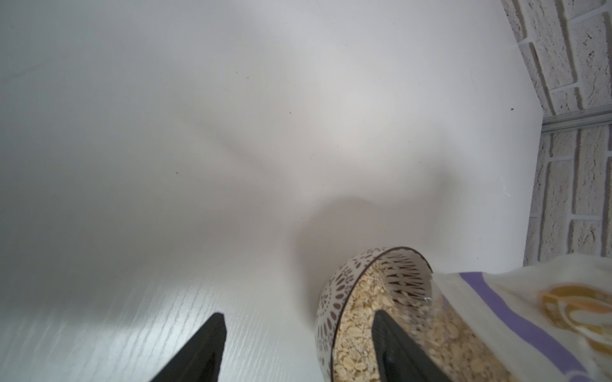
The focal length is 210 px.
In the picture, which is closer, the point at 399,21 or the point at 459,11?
the point at 399,21

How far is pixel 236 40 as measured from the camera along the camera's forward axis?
0.140 m

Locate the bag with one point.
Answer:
(516, 307)

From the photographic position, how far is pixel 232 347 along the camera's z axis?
14.5 centimetres

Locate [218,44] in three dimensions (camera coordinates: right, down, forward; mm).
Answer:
(-53, -89, 135)

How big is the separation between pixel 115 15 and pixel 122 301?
0.139 metres

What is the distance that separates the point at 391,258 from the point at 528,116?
583mm

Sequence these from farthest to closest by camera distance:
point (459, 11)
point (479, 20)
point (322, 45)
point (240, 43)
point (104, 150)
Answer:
point (479, 20) → point (459, 11) → point (322, 45) → point (240, 43) → point (104, 150)

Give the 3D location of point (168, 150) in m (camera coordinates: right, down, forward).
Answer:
(-0.076, -0.024, 0.122)

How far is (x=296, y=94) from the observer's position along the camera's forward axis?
0.164 m

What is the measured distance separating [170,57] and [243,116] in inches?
1.89

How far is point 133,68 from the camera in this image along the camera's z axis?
0.371 ft

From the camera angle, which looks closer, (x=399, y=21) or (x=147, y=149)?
(x=147, y=149)

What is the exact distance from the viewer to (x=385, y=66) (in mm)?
218

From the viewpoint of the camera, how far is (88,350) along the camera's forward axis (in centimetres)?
10.8

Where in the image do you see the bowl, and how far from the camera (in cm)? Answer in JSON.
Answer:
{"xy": [331, 298], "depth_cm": 13.3}

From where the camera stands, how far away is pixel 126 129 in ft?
0.368

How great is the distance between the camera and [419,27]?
0.250m

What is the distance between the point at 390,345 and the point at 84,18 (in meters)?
0.190
